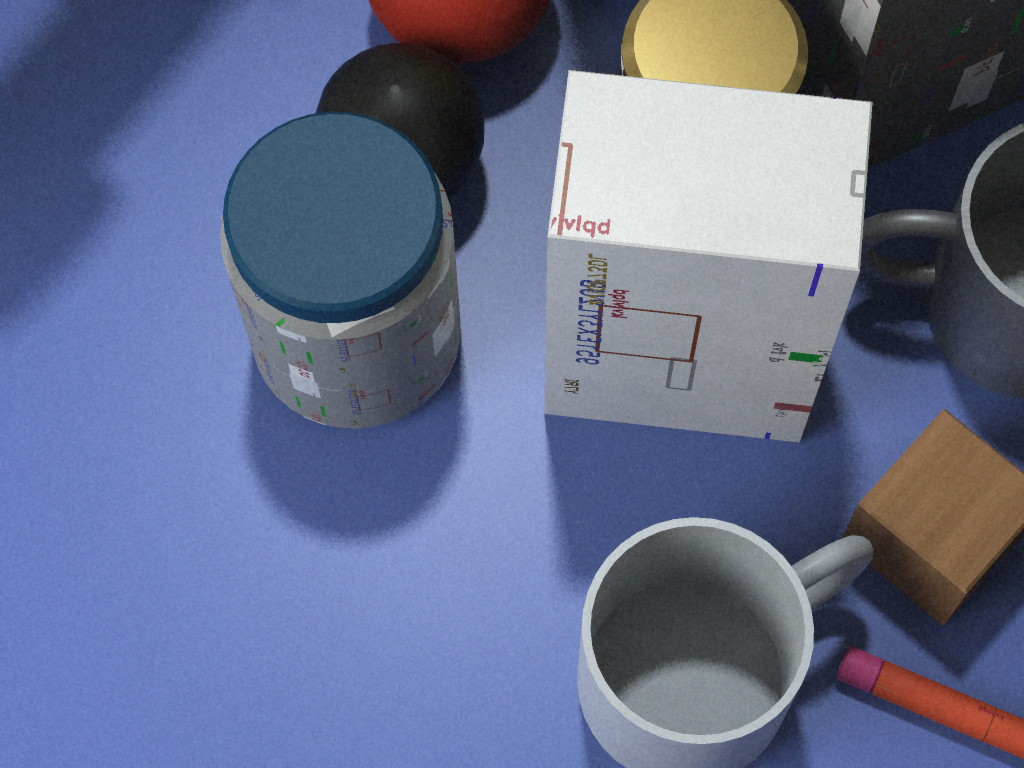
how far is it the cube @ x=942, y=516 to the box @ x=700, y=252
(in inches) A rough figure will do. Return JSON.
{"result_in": 6}
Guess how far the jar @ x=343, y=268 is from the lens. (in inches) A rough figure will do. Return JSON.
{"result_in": 30}
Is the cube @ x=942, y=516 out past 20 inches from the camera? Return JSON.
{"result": true}
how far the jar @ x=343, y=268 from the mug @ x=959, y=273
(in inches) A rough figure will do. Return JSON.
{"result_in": 9}
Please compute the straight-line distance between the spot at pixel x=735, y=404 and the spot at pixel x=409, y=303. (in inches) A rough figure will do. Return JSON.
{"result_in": 5}
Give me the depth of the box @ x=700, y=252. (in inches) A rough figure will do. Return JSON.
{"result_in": 28}
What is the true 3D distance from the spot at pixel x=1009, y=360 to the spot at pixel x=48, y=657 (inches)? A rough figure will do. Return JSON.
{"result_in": 15}
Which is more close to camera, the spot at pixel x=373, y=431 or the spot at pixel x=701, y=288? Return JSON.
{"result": "spot at pixel x=701, y=288"}
